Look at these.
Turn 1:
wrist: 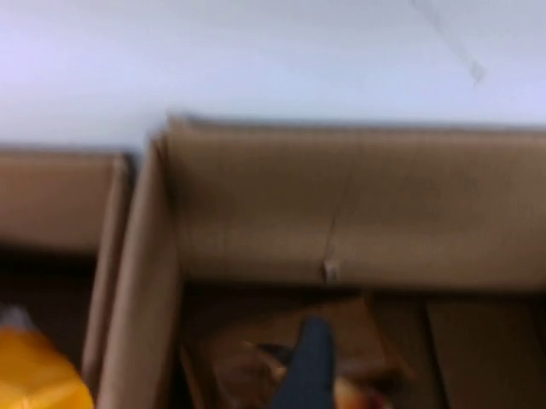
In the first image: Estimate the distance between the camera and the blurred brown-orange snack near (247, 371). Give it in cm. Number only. 33.2
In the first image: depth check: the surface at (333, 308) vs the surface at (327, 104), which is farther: surface at (333, 308)
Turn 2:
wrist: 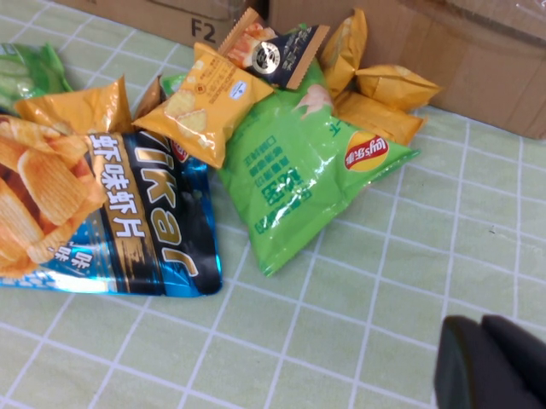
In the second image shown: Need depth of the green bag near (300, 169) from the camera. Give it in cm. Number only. 35.6
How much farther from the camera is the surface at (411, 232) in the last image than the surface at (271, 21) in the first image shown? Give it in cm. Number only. 19.8
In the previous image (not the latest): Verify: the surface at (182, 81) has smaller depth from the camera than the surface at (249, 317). yes
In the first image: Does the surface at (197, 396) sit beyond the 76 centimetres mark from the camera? no
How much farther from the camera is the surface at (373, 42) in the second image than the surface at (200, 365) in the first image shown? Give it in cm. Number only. 13.0
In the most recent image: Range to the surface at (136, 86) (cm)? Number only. 47.8
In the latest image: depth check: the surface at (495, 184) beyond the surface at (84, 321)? yes
